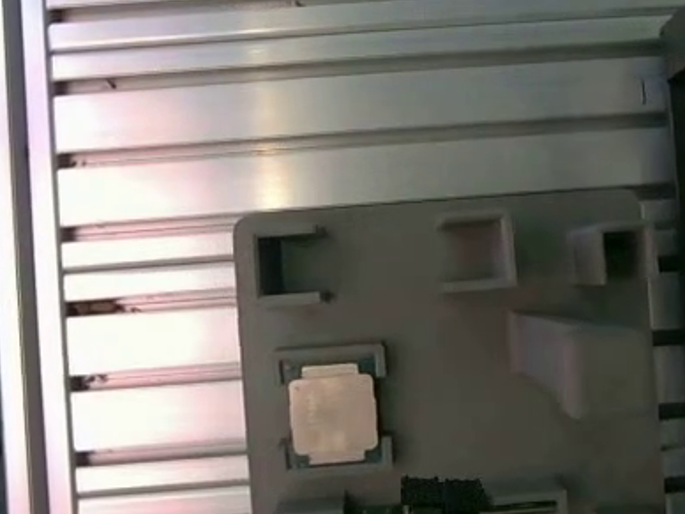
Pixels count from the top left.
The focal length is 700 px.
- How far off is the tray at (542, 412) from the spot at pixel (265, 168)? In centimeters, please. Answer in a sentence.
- The spot at pixel (265, 168) and the tray at (542, 412) are 19.6 cm apart.
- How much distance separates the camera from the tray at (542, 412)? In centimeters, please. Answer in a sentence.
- Along the camera's viewing axis, the tray at (542, 412) is 36.3 cm out.
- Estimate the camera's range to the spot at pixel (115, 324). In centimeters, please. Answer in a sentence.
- The depth of the spot at pixel (115, 324) is 38.2 cm.
